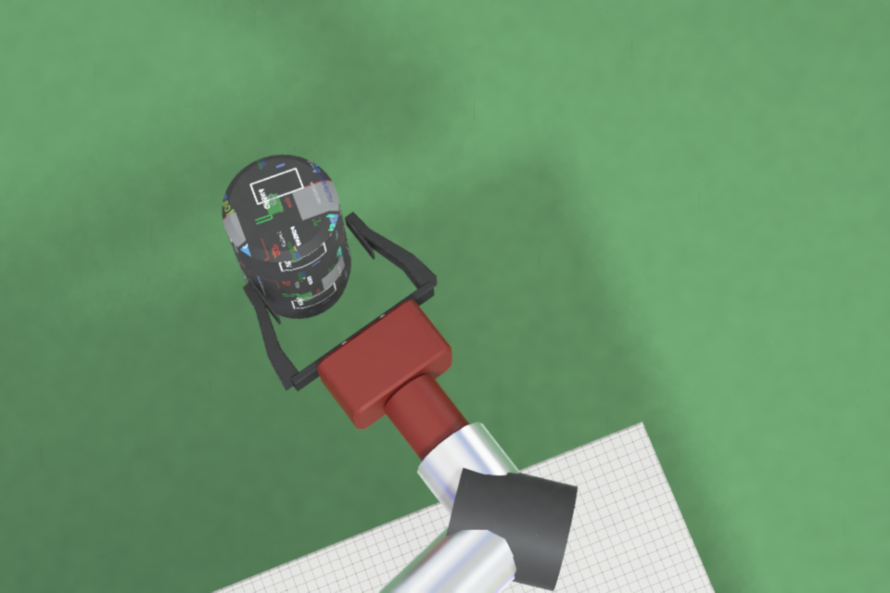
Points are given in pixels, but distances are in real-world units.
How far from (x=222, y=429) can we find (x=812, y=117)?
2.755 ft

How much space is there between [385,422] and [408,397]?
861mm

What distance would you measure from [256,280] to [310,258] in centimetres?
6.4

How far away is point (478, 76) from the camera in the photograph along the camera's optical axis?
2147 mm

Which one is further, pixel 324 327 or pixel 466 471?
pixel 324 327

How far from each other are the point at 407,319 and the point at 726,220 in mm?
976

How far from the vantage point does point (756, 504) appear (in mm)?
2026

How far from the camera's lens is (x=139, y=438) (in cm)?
204.6

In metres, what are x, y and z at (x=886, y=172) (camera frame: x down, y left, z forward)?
(-0.156, -0.557, 2.117)

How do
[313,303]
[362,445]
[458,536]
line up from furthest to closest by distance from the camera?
[362,445]
[313,303]
[458,536]

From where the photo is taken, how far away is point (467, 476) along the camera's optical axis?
115.9cm

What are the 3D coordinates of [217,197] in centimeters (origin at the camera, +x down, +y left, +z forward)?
(-12.4, 28.6, 211.3)

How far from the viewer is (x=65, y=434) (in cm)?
204.7

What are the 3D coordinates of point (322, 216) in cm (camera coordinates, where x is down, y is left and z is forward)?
(-5.7, 8.7, 119.2)

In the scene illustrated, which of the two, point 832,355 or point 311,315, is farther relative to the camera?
point 832,355

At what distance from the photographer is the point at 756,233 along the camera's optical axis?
6.890 feet

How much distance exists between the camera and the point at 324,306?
4.235ft

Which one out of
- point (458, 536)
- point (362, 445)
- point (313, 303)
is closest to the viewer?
point (458, 536)

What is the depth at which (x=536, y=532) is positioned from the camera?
1144mm

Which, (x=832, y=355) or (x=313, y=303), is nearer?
(x=313, y=303)

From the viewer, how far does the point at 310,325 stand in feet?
6.811

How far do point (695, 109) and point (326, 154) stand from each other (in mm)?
472

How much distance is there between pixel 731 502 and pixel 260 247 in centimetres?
100.7
